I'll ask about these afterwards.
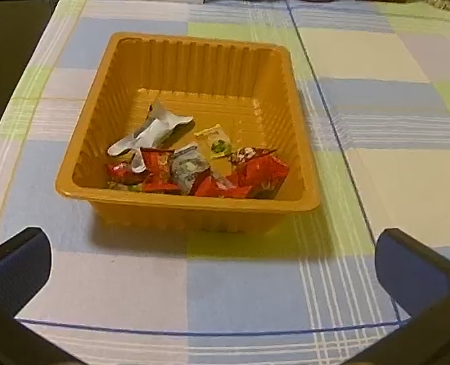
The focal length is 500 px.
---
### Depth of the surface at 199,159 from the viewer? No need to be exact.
~49 cm

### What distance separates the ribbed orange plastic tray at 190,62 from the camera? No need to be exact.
~59 cm

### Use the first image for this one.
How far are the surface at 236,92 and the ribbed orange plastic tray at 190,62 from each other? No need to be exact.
~7 cm

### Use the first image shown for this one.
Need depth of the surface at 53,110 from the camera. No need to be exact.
~56 cm

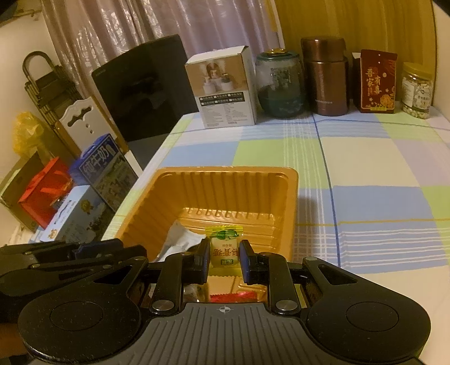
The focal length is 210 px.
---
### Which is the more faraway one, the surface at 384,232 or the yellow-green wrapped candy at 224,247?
The surface at 384,232

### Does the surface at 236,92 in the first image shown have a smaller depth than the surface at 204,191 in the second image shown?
No

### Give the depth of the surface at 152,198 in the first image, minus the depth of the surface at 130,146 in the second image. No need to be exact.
-51 cm

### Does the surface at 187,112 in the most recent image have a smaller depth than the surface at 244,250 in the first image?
No

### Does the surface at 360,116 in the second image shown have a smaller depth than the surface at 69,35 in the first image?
Yes

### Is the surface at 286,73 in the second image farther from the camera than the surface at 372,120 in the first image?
No

